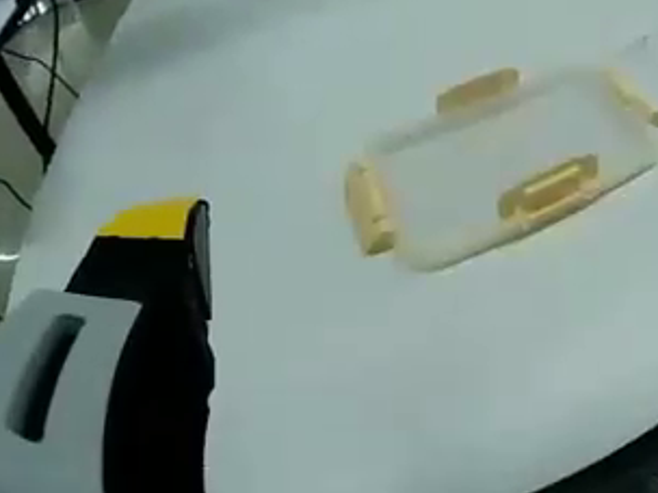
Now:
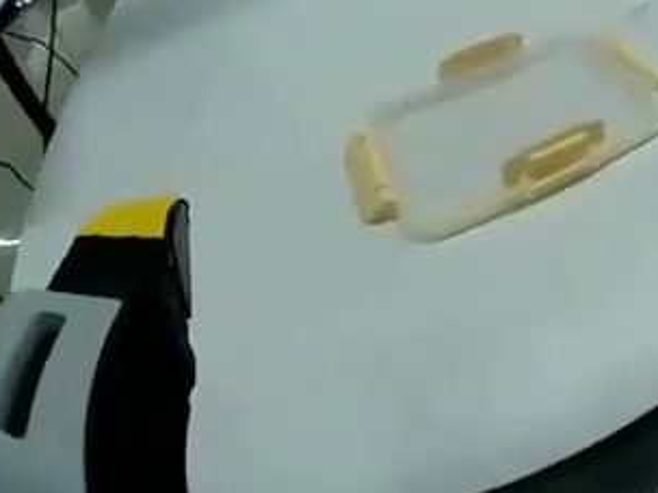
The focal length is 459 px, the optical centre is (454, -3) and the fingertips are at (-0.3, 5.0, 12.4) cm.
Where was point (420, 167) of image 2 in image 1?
[417, 199]
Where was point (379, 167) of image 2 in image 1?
[378, 198]
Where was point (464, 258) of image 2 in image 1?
[460, 287]
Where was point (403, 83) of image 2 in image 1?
[403, 115]
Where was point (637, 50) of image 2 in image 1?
[632, 84]
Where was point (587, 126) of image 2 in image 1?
[581, 160]
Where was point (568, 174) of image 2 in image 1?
[562, 206]
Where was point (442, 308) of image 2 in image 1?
[438, 335]
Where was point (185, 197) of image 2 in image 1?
[204, 199]
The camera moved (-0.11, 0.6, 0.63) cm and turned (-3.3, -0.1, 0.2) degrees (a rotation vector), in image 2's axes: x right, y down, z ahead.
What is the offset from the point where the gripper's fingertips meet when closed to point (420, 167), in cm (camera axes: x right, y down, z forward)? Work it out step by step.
Match in image 1: (417, 199)
Lens distortion: too large to triangulate
Depth by eye ≈ 26.0 cm
Right of the camera ≈ -2.1 cm
Down from the camera ≈ 10.2 cm
Offset = (right, down, depth) − fingertips = (-2.1, 10.2, 26.0) − (-0.3, 5.0, 12.4) = (-1.8, 5.2, 13.6) cm
Between the fingers? no
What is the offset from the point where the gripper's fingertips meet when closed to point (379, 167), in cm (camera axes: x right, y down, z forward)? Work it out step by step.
Match in image 1: (378, 198)
Lens distortion: too large to triangulate
Depth by eye ≈ 25.3 cm
Right of the camera ≈ -4.4 cm
Down from the camera ≈ 10.0 cm
Offset = (right, down, depth) − fingertips = (-4.4, 10.0, 25.3) − (-0.3, 5.0, 12.4) = (-4.1, 5.0, 12.9) cm
Between the fingers? no
